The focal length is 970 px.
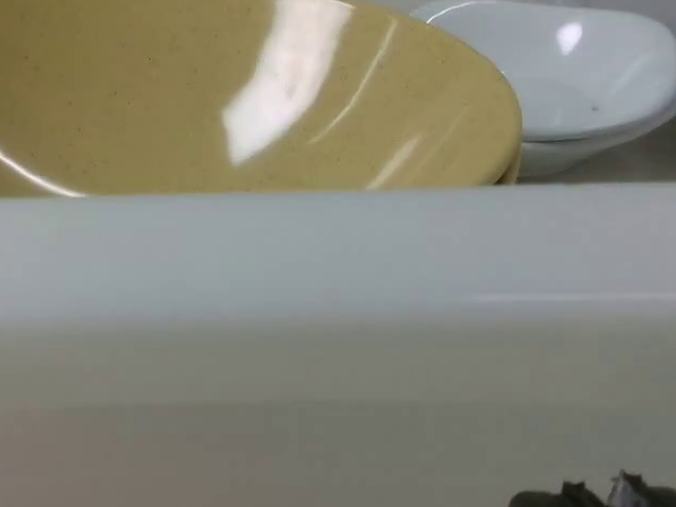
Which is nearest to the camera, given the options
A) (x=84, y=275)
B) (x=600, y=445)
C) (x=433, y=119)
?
(x=84, y=275)

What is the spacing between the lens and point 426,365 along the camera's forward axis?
0.142 m

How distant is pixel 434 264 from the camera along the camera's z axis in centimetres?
14.0

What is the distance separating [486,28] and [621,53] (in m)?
0.063

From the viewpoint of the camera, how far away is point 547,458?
0.533 feet

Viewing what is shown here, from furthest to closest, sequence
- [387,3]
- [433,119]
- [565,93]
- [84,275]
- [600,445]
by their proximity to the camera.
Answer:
[387,3] > [565,93] > [433,119] > [600,445] > [84,275]

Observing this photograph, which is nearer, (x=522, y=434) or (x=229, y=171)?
(x=522, y=434)

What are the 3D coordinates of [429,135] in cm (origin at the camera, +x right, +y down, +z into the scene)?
(2.8, -3.7, 31.6)

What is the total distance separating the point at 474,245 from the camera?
143 mm

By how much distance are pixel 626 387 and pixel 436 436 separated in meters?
0.029

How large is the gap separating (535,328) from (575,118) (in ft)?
1.054

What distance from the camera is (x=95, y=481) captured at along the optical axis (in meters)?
0.166

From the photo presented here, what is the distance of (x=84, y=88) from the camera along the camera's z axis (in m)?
0.364

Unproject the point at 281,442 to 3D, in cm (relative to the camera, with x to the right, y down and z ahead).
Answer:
(-0.9, 3.1, 15.8)

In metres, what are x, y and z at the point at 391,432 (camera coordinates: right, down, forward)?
(0.009, 0.029, 0.156)

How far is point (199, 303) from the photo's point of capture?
0.134 metres

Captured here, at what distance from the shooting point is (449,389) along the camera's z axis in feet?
0.482

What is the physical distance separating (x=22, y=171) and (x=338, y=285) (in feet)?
0.800

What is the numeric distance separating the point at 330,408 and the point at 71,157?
9.33 inches

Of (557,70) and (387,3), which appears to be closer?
(557,70)

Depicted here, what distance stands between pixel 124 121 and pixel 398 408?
0.804 ft

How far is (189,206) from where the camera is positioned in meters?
0.148

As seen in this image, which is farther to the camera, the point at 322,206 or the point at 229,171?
the point at 229,171
